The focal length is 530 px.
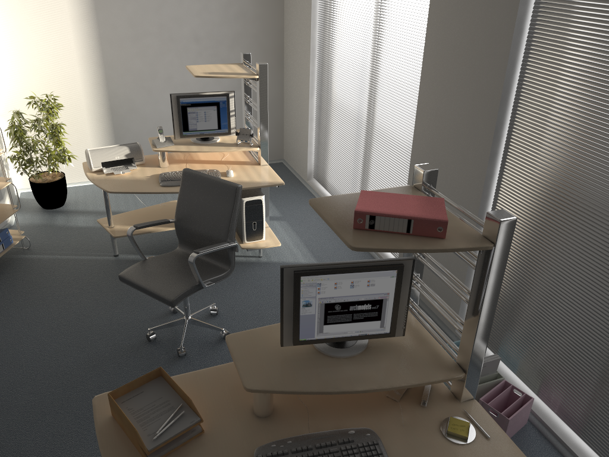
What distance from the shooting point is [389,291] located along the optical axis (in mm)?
2063

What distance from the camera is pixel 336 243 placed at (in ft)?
15.7

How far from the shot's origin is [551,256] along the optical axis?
9.19 feet

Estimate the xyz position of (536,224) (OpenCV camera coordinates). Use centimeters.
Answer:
(126, -2, 287)

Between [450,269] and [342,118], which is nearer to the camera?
[450,269]

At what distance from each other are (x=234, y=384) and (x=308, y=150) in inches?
152

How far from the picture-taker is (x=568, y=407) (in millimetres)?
2845

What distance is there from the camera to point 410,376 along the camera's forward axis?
2.06 metres

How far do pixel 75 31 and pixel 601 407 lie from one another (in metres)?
5.31

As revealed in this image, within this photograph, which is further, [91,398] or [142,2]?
[142,2]

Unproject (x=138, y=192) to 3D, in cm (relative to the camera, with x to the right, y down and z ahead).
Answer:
(-123, -27, 392)

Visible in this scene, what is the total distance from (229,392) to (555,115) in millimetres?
2049

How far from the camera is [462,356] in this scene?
209cm

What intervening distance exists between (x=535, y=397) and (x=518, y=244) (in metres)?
0.91

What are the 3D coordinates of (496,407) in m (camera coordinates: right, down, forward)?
(1.08, 1.01, 2.97)

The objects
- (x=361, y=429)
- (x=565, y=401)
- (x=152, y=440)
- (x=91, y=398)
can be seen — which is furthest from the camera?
(x=91, y=398)

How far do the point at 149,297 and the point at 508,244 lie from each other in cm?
290

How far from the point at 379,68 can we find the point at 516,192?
1.73m

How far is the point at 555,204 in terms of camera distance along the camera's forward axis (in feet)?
8.93

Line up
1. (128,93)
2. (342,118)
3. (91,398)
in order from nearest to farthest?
(91,398), (342,118), (128,93)

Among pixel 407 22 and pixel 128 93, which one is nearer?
pixel 407 22

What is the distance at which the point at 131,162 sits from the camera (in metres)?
4.38

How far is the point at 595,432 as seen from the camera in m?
2.70
